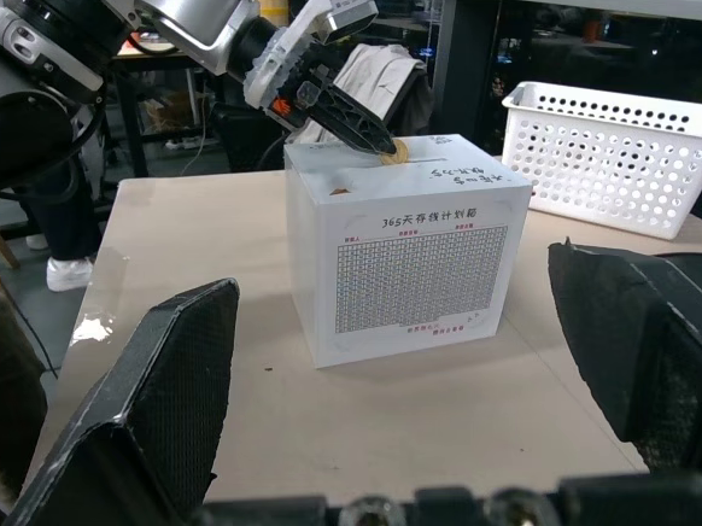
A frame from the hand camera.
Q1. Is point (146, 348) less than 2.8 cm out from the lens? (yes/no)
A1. no

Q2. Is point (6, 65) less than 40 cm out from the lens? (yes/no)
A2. yes

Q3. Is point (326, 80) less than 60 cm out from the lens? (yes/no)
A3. yes

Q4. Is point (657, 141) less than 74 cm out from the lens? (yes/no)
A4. yes

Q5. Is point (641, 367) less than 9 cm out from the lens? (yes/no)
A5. yes

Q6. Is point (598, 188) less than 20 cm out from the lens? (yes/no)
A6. no

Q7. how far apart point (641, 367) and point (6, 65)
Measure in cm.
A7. 32.7 cm

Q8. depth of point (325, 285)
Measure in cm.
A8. 32.2 cm

